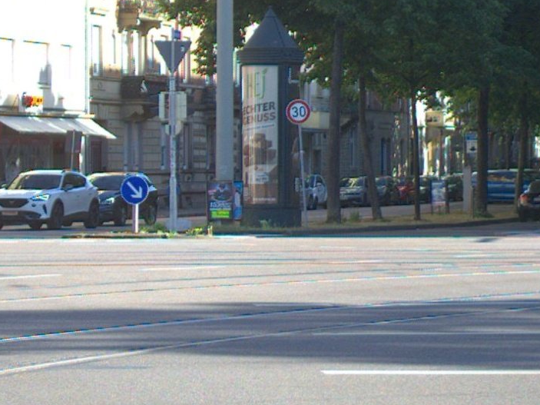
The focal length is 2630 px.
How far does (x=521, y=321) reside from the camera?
71.7 ft

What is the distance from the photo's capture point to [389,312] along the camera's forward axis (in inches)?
902

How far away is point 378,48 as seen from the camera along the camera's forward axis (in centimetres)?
7440

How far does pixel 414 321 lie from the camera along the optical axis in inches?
851

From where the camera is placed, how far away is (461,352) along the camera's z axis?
61.5 feet

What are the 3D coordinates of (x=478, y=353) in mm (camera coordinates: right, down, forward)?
(1491, 1067, 18845)

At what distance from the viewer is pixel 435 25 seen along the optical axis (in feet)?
238

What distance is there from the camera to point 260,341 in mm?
19402

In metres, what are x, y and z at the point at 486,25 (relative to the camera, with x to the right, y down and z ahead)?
(5.71, -4.65, 69.61)

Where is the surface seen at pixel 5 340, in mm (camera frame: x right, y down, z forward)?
(-1959, 1013, 19502)

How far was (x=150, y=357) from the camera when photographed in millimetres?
17976

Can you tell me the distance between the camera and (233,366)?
57.3 feet
